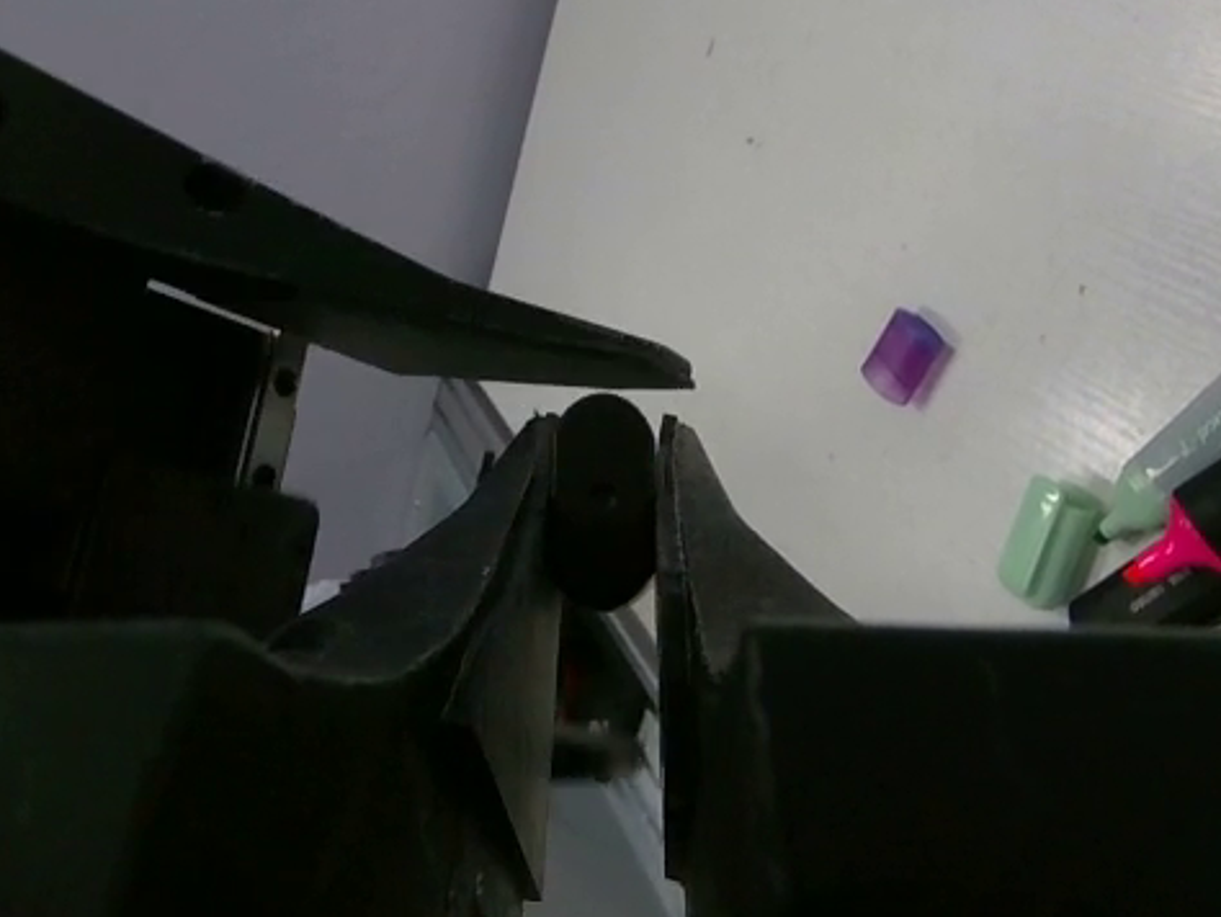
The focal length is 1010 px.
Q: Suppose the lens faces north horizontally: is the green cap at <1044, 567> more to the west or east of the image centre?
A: east
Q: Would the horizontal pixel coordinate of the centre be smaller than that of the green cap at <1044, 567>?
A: yes
